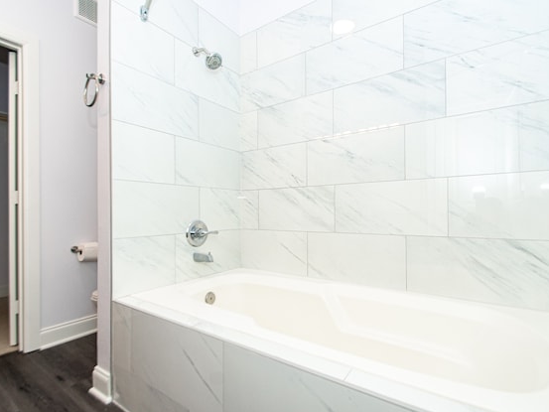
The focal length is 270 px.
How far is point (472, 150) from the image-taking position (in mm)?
1179

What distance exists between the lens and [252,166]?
75.3 inches

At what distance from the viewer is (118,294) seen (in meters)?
1.29

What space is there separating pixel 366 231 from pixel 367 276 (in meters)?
0.24

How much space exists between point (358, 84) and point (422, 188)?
0.66 metres

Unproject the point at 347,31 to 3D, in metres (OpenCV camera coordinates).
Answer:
(0.42, -0.99, 1.51)

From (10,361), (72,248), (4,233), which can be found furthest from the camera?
(4,233)

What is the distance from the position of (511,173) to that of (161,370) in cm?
163

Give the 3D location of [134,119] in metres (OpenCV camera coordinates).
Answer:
(-0.71, -0.44, 1.37)

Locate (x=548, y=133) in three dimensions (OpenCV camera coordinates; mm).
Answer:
(1077, -285, 1041)

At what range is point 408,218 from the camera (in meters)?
1.33

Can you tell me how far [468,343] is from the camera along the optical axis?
109 cm

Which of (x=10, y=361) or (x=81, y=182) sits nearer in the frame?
(x=10, y=361)

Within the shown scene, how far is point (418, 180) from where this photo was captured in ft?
4.25

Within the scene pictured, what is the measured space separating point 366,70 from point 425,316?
1.26 m

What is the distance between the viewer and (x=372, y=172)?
4.66 feet

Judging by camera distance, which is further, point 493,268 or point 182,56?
point 182,56

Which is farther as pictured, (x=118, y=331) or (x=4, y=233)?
(x=4, y=233)

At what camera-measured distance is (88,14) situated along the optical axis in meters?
2.02

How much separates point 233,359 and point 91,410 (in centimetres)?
92

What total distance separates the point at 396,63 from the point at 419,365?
144cm

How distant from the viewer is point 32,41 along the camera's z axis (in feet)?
5.75

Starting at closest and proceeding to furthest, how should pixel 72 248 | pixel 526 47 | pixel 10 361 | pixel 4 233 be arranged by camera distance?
pixel 526 47 → pixel 10 361 → pixel 72 248 → pixel 4 233
